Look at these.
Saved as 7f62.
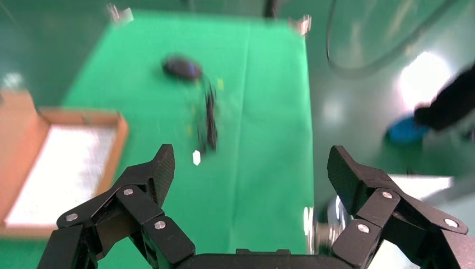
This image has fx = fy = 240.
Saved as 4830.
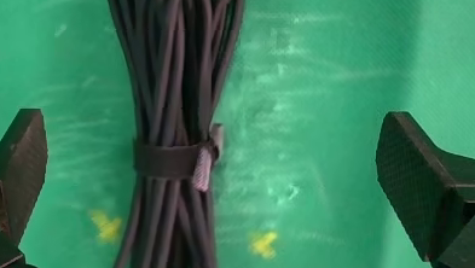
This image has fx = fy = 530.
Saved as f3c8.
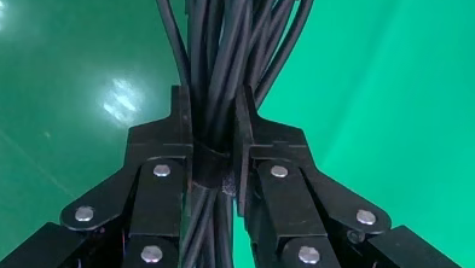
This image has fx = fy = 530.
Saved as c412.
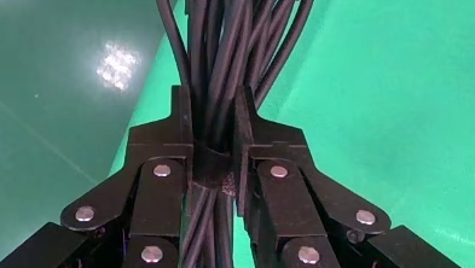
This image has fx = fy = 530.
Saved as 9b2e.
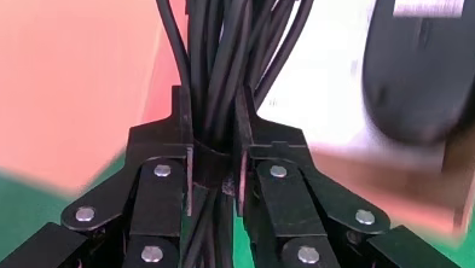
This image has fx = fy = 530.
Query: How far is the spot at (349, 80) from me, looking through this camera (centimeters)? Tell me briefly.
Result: Roughly 29 cm.
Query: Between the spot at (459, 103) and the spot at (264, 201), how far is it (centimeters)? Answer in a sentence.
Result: They're about 16 cm apart.
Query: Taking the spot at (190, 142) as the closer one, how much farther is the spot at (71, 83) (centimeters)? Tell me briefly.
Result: Roughly 19 cm.
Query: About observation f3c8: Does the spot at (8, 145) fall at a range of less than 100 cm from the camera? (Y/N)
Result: Y
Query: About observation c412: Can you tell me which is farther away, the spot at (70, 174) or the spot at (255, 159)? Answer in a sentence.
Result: The spot at (70, 174) is further away.
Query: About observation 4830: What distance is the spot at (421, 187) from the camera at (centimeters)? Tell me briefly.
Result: Looks like 14 cm.
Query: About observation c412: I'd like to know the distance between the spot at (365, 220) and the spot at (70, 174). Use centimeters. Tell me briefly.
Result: approx 41 cm
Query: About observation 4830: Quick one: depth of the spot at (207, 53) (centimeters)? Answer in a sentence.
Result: It's 20 cm away.
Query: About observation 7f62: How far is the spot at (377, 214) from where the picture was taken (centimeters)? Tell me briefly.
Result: About 9 cm from the camera.
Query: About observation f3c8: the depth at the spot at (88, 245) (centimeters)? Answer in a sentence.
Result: The depth is 10 cm.
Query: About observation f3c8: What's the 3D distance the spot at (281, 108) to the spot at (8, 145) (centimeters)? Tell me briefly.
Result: About 30 cm, straight-line.
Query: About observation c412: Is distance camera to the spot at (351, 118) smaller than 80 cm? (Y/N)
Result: Y
